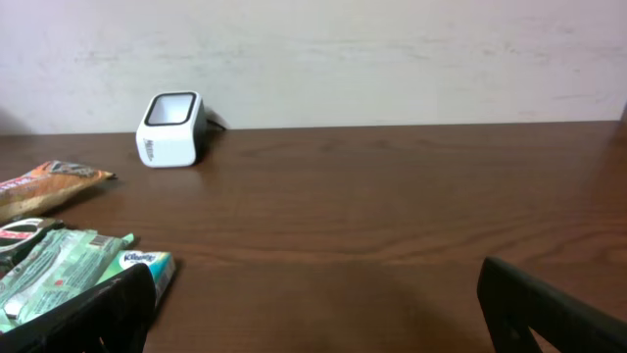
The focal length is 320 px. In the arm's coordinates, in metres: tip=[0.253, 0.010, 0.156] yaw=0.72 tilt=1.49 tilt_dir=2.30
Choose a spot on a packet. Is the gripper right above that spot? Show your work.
Packet: at (40, 190)
Going straight down, the gripper lands: below the image
Error right in the image ~ -0.331 m
Error up in the image ~ 0.250 m
Image right, in the arm's axes = (cos(yaw), sin(yaw)) = (cos(0.72), sin(0.72)) = (0.752, 0.659)
Image up, in the arm's axes = (-sin(yaw), cos(yaw)) = (-0.659, 0.752)
Move = error right * image right + error up * image up = -0.331 * (0.752, 0.659) + 0.250 * (-0.659, 0.752) = (-0.414, -0.030) m
Target = tip + move = (0.253, 0.010) + (-0.414, -0.030) = (-0.161, -0.020) m
Length of the move = sqrt((-0.414)**2 + (-0.030)**2) = 0.415 m
Lined up (within 0.02 m)? 0.415 >= 0.02, so no
